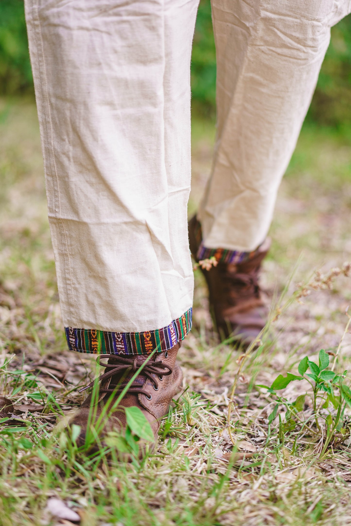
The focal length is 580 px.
> Quick check: how far is the pant cuff seen at x=129, y=339 from the green leaf seen at x=139, y=423? Use m.
approx. 0.117 m
> What's the camera's distance to the brown leather boot seen at x=234, y=292? Use m.
approx. 1.206 m
> In this picture, how far from the camera is the green leaf seen at x=139, y=423? Use m.
approx. 0.752 m
> Is the pant cuff seen at x=129, y=339 further away from the camera than the dry leaf seen at x=61, y=510?
yes
> is the surface at x=197, y=243 further away than 2.1 m from cam
no
> How far back from the lens is the surface at x=45, y=302? Use m.
approx. 1.276 m
> How far from the camera would you say the surface at x=154, y=130 is? Use m.
approx. 0.758 m
> Estimate the distance from the camera to the surface at x=74, y=172. Use m.
approx. 0.750 m
